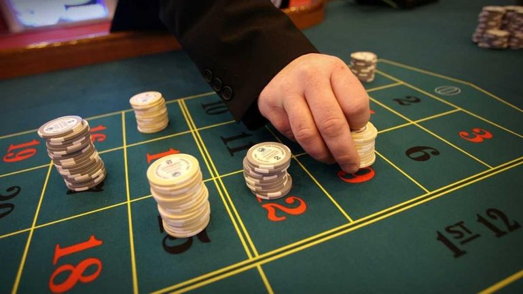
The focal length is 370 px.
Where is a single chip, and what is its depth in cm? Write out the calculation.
Position in the image: (60, 127)
Edges: (38, 133), (81, 121)
Apparent span = sqrt((81 - 38)**2 + (133 - 121)**2) = 45 px
Physical span ~ 3.9 cm
Distance from the camera = focal length * physical span / apparent span = 370 * 3.9 / 45 = 32.1 cm
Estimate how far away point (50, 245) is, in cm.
26.9
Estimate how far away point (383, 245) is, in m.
0.253
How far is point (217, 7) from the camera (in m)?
0.331
